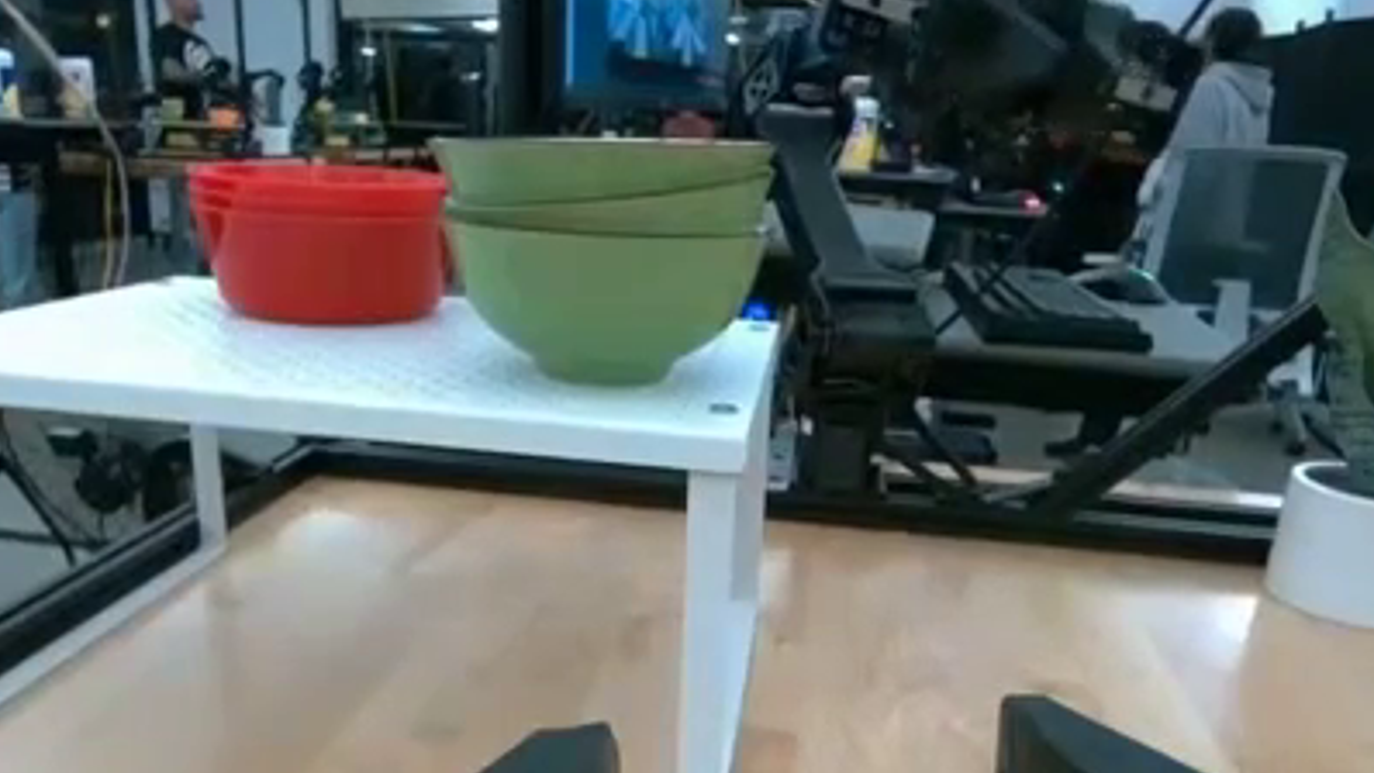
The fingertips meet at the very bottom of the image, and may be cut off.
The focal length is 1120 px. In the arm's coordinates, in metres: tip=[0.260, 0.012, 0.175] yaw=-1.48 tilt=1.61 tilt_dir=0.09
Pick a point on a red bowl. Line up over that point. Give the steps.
Red bowl: at (315, 270)
Where the gripper would land: below the picture
Error right in the picture ≈ -0.171 m
Error up in the picture ≈ 0.379 m
Picture right, in the arm's axes = (cos(yaw), sin(yaw)) = (cos(-1.48), sin(-1.48)) = (0.091, -0.996)
Picture up, in the arm's axes = (-sin(yaw), cos(yaw)) = (0.996, 0.091)
Move = error right × picture right + error up × picture up = -0.171 × (0.091, -0.996) + 0.379 × (0.996, 0.091) = (0.362, 0.205) m
New position = tip + move = (0.260, 0.012) + (0.362, 0.205) = (0.622, 0.217) m
Distance to move = √(0.362² + 0.205²) = 0.416 m
Already lined up (within 0.02 m)? 0.416 ≥ 0.02, so no
